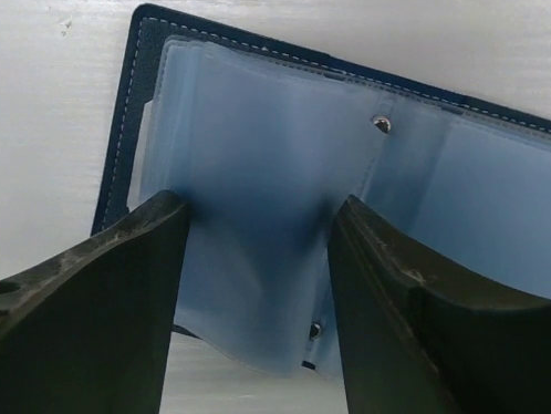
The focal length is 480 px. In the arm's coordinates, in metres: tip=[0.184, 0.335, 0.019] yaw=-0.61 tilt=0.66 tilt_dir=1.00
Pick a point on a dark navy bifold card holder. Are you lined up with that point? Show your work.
Dark navy bifold card holder: pixel (261, 126)
Where the gripper would land if it went straight down: (254, 204)
Gap right in the image ≈ 0.002 m
Gap up in the image ≈ 0.026 m
Image right, in the arm's axes = (cos(yaw), sin(yaw)) = (cos(-0.61), sin(-0.61)) = (0.820, -0.573)
Image up, in the arm's axes = (-sin(yaw), cos(yaw)) = (0.573, 0.820)
Move = gap right × image right + gap up × image up = 0.002 × (0.820, -0.573) + 0.026 × (0.573, 0.820) = (0.017, 0.020) m
Target = tip + move = (0.184, 0.335) + (0.017, 0.020) = (0.201, 0.355) m
Distance to move = √(0.017² + 0.020²) = 0.026 m
Lined up (within 0.02 m)? 0.026 ≥ 0.02, so no
